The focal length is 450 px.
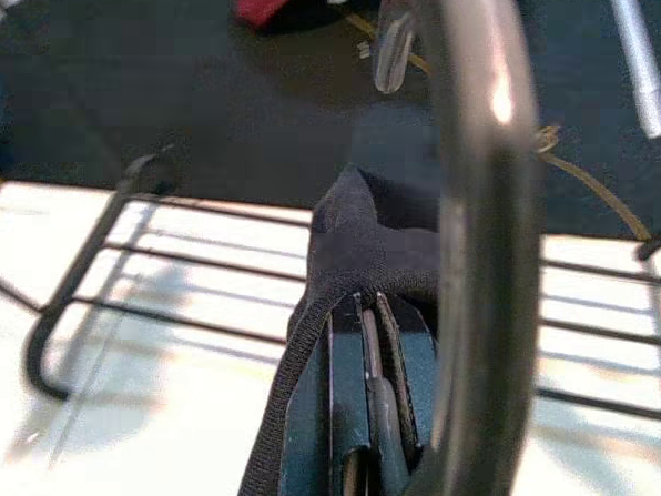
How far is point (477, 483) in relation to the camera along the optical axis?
0.064 metres

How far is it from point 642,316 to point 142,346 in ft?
2.900

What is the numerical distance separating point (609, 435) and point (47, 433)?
90.1cm

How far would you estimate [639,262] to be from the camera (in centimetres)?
83.8

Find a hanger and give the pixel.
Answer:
(478, 206)

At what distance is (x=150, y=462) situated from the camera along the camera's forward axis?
0.733m

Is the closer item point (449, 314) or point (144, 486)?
point (449, 314)

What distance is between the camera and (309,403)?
0.228 feet

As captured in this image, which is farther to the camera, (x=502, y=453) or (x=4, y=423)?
(x=4, y=423)

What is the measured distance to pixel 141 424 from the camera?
2.485 ft

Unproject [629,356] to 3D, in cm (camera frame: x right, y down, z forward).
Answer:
(49.9, 18.1, 75.1)

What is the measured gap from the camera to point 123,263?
2.964 feet

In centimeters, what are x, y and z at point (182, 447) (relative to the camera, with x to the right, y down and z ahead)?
(-24.2, 32.6, 73.9)

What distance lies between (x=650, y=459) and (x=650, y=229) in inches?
16.87

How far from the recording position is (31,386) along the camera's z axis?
719 mm

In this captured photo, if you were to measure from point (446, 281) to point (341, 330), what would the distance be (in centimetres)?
2.7

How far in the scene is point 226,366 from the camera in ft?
2.593

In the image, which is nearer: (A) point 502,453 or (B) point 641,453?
(A) point 502,453
